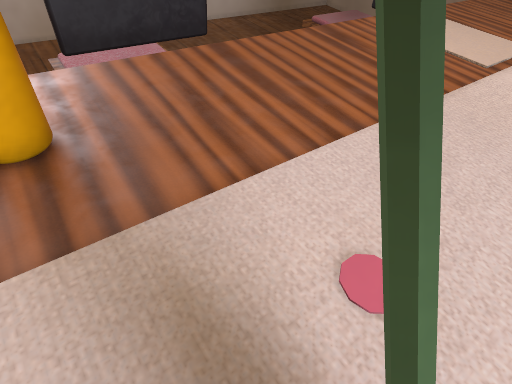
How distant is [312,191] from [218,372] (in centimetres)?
23.1

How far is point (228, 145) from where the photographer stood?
46.7cm

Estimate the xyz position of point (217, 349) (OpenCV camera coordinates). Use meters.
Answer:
(-0.031, 0.128, 0.258)

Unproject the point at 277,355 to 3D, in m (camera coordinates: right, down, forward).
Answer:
(0.017, 0.133, 0.259)

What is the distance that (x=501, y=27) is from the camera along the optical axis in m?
1.059

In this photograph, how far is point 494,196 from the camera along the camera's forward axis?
42.4 centimetres

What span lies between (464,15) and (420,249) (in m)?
1.407

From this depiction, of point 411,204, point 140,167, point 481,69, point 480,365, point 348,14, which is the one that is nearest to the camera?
point 411,204

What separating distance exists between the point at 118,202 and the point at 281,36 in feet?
2.117

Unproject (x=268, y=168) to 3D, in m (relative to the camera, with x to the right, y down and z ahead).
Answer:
(0.017, -0.032, 0.438)

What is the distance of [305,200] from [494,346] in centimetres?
22.3

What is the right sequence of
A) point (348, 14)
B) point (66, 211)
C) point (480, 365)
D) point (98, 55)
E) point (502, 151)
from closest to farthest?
point (480, 365)
point (66, 211)
point (502, 151)
point (98, 55)
point (348, 14)

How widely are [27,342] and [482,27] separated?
1376 mm

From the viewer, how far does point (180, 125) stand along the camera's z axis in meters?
0.493

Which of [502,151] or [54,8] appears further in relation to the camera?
[54,8]

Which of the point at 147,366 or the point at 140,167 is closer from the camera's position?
the point at 147,366

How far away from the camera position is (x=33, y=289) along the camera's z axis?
28.0 cm

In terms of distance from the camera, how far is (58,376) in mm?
235

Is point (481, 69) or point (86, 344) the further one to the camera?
point (481, 69)

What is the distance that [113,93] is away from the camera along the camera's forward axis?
0.544 metres

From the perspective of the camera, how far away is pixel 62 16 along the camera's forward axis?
80.6cm

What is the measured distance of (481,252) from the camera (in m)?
0.354

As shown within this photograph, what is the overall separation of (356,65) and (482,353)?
0.619m
